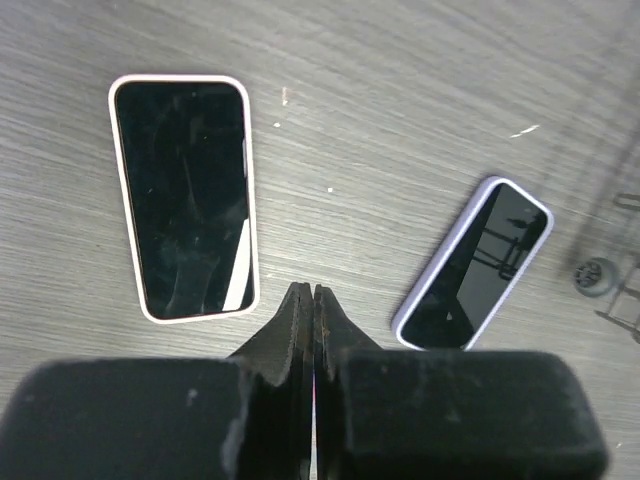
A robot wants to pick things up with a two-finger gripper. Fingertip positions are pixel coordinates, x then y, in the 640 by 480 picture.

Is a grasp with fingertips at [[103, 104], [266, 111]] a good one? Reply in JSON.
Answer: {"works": false, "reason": "off_balance"}

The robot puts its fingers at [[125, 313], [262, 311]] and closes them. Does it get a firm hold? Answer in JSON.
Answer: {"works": false, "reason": "slips"}

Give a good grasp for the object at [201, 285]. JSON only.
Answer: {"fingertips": [[115, 211], [265, 202]]}

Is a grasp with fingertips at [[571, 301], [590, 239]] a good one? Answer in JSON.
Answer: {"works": true}

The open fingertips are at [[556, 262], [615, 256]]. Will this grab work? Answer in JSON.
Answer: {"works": true}

